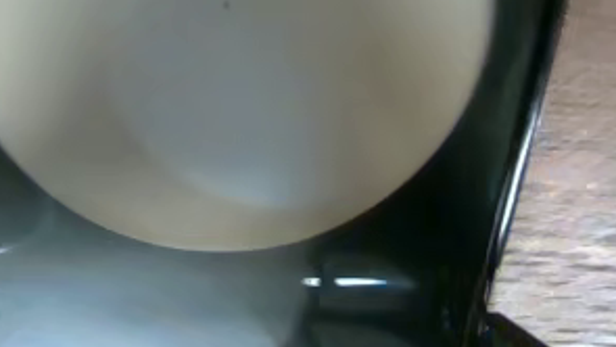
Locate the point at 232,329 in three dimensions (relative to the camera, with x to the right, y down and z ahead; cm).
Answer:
(-1.1, 2.1, 9.5)

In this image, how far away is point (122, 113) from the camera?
0.08 metres

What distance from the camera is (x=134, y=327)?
9.3 centimetres

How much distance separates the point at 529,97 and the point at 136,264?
0.174 feet

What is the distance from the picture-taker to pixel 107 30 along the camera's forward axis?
72mm

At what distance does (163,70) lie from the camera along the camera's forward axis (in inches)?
2.93

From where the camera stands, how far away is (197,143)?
0.08 m

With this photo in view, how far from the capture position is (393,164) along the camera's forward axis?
0.279 feet

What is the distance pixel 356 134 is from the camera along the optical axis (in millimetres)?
82

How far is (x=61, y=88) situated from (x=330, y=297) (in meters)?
0.04

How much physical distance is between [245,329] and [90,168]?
0.03 metres

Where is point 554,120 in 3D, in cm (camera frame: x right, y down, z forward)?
(3.0, -0.7, 8.6)

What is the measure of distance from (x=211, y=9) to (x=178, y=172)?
21 mm

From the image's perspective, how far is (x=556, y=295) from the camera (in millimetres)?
101

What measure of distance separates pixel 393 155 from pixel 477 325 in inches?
1.15

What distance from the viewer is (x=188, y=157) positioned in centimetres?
8.0

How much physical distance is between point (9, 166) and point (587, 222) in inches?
2.94

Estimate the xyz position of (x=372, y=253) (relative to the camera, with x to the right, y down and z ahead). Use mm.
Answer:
(8, 10, 92)
